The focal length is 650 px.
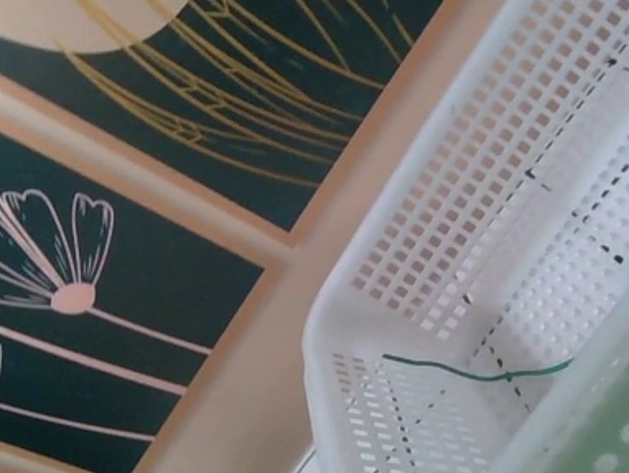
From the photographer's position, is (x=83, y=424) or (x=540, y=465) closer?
(x=540, y=465)

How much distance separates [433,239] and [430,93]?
16.8 cm

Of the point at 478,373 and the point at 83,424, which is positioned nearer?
the point at 478,373

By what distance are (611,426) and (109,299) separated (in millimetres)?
509

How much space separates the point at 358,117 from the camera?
1.861 feet

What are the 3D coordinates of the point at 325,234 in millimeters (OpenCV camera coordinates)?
(11, -1, 606)

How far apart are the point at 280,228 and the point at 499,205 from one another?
230 millimetres

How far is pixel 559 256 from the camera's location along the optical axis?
1.327ft

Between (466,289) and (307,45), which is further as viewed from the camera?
(307,45)

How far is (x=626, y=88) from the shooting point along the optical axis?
405 mm

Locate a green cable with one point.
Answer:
[479,376]

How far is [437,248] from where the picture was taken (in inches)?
17.52

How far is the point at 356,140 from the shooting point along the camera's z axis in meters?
0.574

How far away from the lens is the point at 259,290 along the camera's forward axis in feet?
2.064

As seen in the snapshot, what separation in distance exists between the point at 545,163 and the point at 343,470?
0.800 feet

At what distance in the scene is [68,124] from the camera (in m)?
0.561

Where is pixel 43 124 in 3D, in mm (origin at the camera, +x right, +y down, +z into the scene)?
(-214, -88, 560)

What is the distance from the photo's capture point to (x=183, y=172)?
0.581 metres
